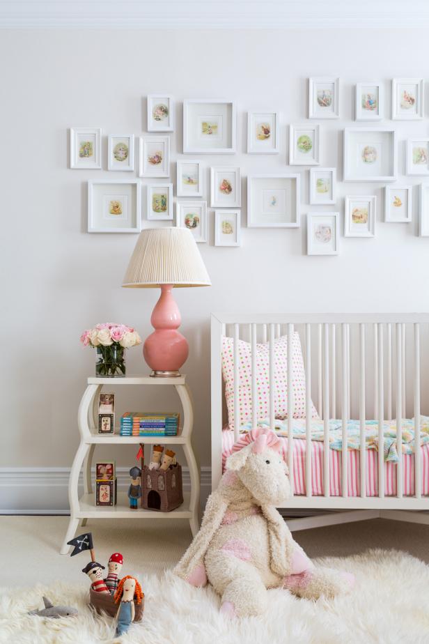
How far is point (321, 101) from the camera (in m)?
2.496
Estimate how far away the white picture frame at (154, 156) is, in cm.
251.2
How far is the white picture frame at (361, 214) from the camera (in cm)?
249.4
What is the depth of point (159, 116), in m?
2.498
